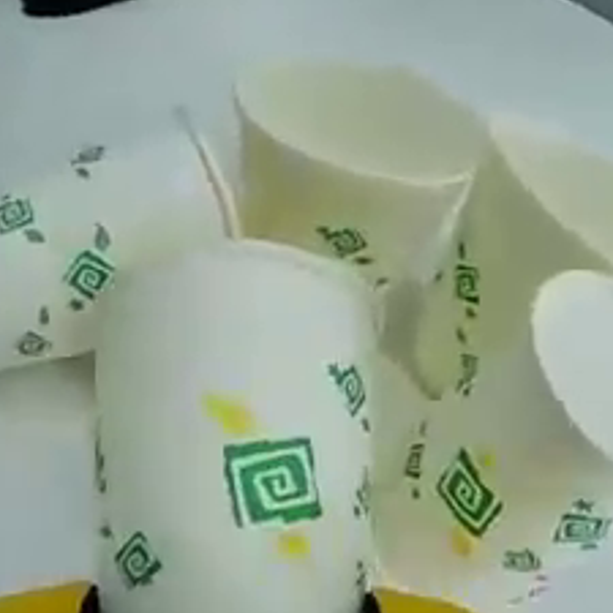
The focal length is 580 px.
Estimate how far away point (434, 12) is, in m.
0.48
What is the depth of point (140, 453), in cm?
9.8
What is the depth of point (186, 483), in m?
0.09
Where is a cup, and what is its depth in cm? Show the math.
Location: (232, 344)
Endpoints: (99, 471), (366, 471)
Span in pixels = 366 − 99 = 267 px
Real span ≈ 4.9 cm
Distance = focal length × real span ÷ span in pixels = 580 × 4.9 ÷ 267 = 10.6 cm
